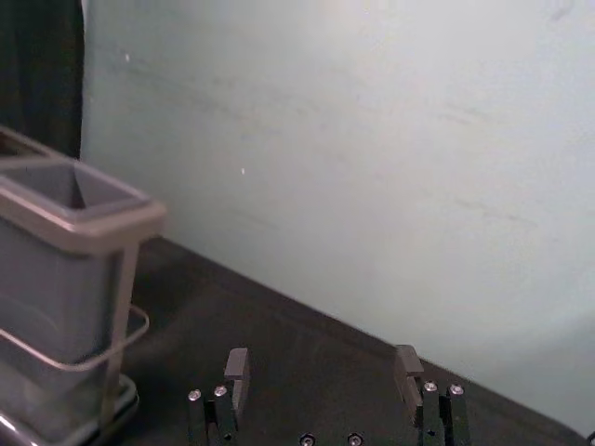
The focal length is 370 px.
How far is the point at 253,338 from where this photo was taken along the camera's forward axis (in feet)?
1.20

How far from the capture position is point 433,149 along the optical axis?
2.088 ft

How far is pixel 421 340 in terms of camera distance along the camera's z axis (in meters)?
0.74

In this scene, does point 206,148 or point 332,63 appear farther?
point 206,148

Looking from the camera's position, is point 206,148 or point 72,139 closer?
point 206,148

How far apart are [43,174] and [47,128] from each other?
76.2cm

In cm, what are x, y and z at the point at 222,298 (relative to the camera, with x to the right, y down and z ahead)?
(-8.4, 8.4, 41.3)

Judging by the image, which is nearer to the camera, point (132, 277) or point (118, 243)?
point (118, 243)

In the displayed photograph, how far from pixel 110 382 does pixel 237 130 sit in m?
0.60

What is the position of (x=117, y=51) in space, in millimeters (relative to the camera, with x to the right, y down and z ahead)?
(-385, -371, 779)

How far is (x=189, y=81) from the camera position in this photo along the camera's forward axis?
745mm

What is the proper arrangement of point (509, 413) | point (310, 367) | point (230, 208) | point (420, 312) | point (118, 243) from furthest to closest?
point (230, 208) → point (420, 312) → point (509, 413) → point (310, 367) → point (118, 243)

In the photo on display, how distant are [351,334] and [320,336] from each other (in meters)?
0.04

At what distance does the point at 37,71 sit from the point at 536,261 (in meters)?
1.04

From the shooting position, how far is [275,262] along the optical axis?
0.80m

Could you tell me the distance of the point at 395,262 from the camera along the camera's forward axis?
71.2 centimetres

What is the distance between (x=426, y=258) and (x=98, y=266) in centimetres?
61.6

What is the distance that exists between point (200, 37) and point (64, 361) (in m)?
0.68

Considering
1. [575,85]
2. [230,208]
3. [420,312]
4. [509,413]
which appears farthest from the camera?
[230,208]

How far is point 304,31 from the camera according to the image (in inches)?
25.60

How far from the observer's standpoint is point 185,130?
77.7 cm

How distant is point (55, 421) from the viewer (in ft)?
0.71

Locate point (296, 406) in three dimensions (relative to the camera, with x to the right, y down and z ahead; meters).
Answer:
(-0.001, 0.155, 0.309)
